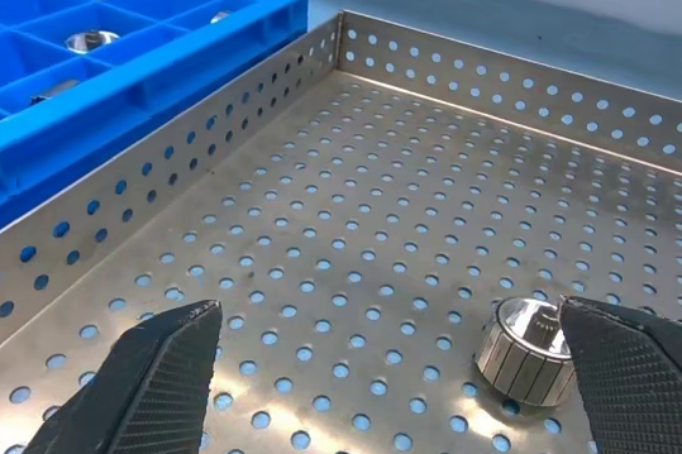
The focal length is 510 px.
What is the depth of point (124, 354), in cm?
7.3
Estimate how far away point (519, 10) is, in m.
0.492
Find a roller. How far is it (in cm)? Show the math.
Position in the image: (525, 348)
Endpoints: (512, 398), (544, 301)
Size in pixels = sqrt((544 - 512)**2 + (398 - 301)**2) = 102 px
Physical size ~ 3.8 cm
Depth = focal length * physical size / size in pixels = 510 * 3.8 / 102 = 19.0 cm
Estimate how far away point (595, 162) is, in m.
0.312
